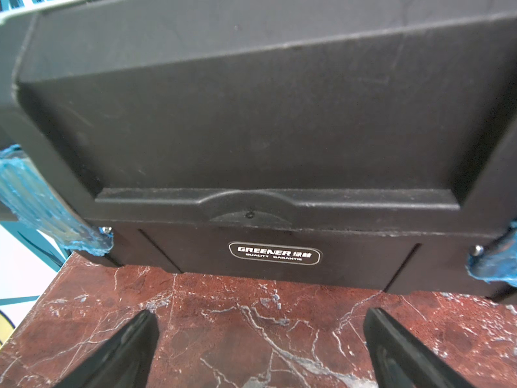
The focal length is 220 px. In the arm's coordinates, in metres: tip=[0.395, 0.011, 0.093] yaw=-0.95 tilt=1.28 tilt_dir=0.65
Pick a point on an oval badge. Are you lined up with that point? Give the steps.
Oval badge: at (275, 252)
Spot straight below the gripper: (273, 361)
Gap right in the image ≈ 0.008 m
Gap up in the image ≈ 0.044 m
Image right, in the arm's axes = (cos(yaw), sin(yaw)) = (cos(-0.95), sin(-0.95)) = (0.582, -0.813)
Image up, in the arm's axes = (-sin(yaw), cos(yaw)) = (0.813, 0.582)
Move = gap right * image right + gap up * image up = 0.008 * (0.582, -0.813) + 0.044 * (0.813, 0.582) = (0.040, 0.019) m
Goal = tip + move = (0.395, 0.011) + (0.040, 0.019) = (0.435, 0.030) m
Length of the move = sqrt(0.040^2 + 0.019^2) = 0.044 m
Lined up (within 0.02 m)? 0.044 >= 0.02, so no
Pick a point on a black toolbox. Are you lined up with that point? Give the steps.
Black toolbox: at (253, 118)
Spot straight below the gripper: (273, 361)
Gap right in the image ≈ 0.006 m (measured parallel to the ground, though from here the point appears left of the landing spot)
Gap up in the image ≈ 0.040 m
Image right, in the arm's axes = (cos(yaw), sin(yaw)) = (cos(-0.95), sin(-0.95)) = (0.582, -0.813)
Image up, in the arm's axes = (-sin(yaw), cos(yaw)) = (0.813, 0.582)
Move = gap right * image right + gap up * image up = 0.006 * (0.582, -0.813) + 0.040 * (0.813, 0.582) = (0.036, 0.018) m
Goal = tip + move = (0.395, 0.011) + (0.036, 0.018) = (0.431, 0.029) m
Length of the move = sqrt(0.036^2 + 0.018^2) = 0.040 m
Lined up (within 0.02 m)? 0.040 >= 0.02, so no
